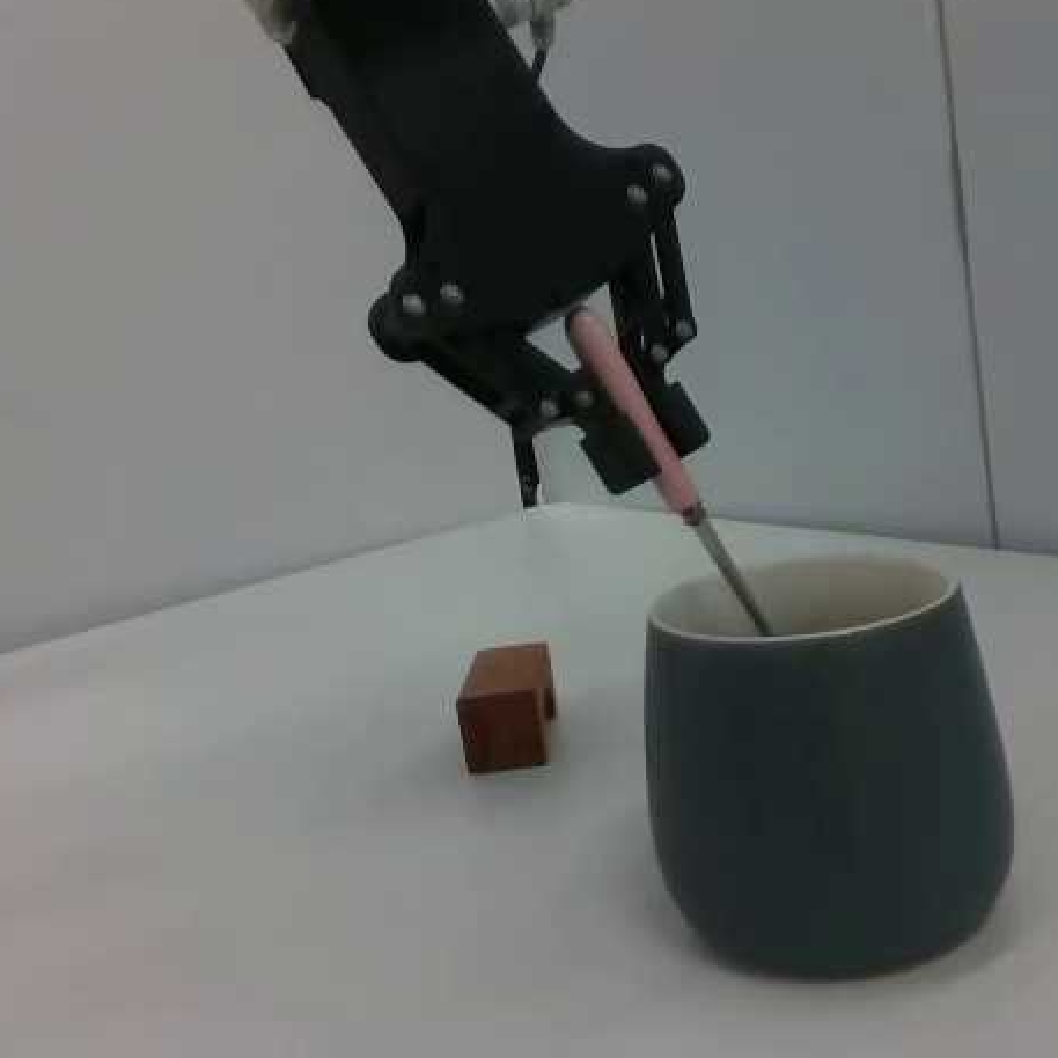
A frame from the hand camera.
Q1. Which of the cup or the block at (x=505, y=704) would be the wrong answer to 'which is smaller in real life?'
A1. the cup

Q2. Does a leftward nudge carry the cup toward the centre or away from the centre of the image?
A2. toward the centre

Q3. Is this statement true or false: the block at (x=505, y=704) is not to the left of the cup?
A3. false

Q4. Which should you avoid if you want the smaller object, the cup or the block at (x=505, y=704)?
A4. the cup

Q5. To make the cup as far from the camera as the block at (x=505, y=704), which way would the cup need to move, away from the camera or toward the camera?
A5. away from the camera

